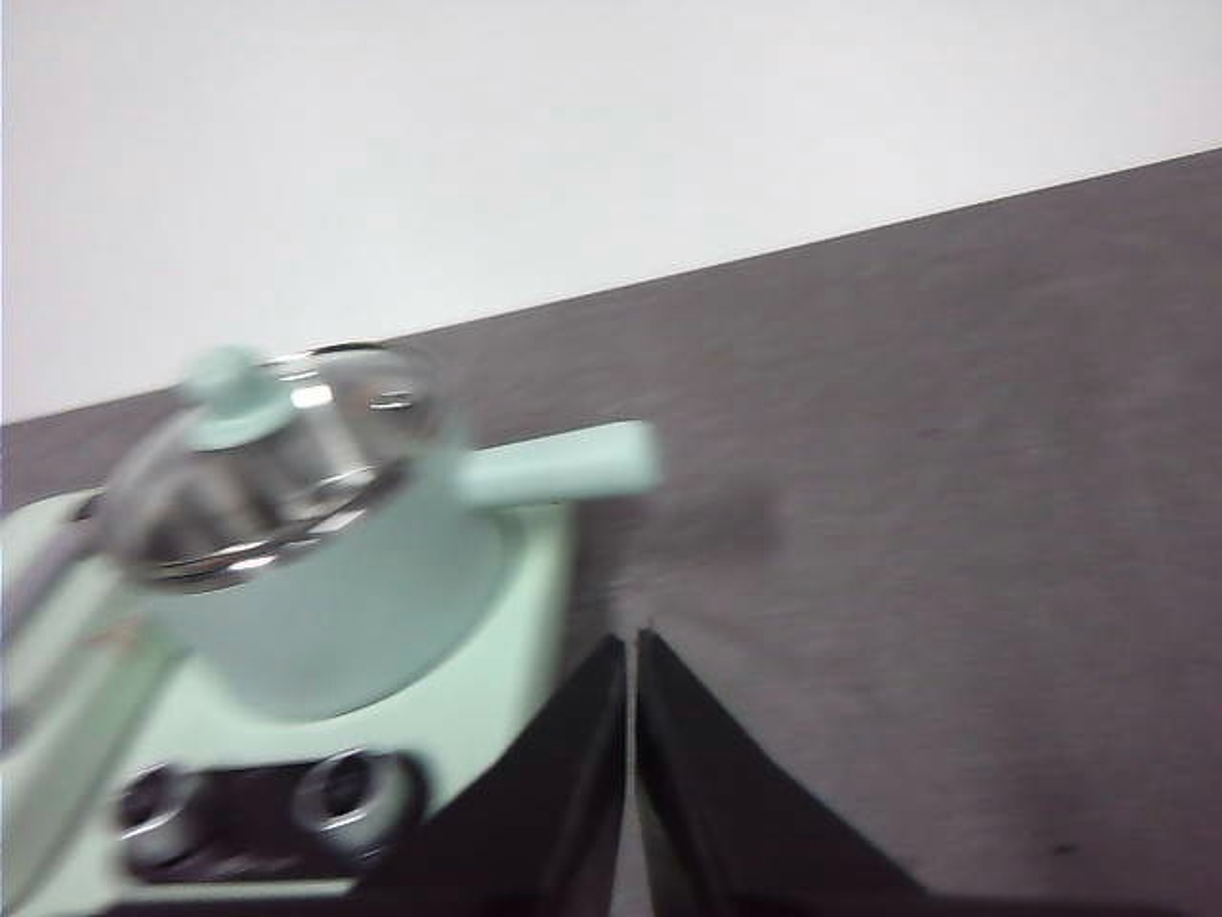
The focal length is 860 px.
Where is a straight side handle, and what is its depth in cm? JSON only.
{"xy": [566, 463], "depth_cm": 35.1}
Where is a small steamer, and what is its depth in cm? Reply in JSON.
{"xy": [344, 595], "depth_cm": 33.0}
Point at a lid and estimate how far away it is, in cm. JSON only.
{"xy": [289, 449], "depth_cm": 36.1}
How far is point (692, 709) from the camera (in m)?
0.10
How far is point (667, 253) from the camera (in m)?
0.75
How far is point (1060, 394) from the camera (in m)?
0.48
